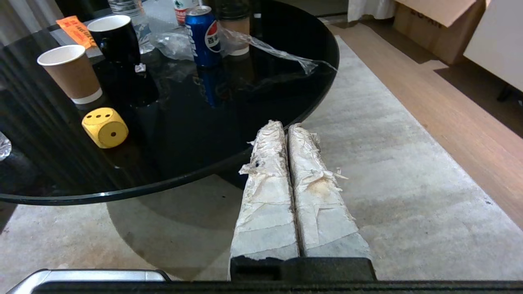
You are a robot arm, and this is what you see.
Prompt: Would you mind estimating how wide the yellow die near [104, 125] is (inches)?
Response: 2.1 in

